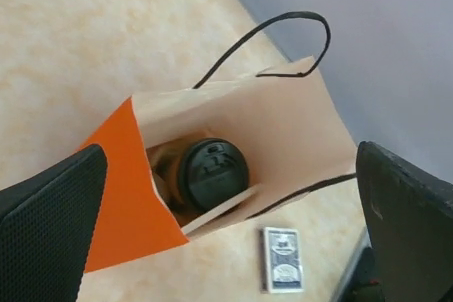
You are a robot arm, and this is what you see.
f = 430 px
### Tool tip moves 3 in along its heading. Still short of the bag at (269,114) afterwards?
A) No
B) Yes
B

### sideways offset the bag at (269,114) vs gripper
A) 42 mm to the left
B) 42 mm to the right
B

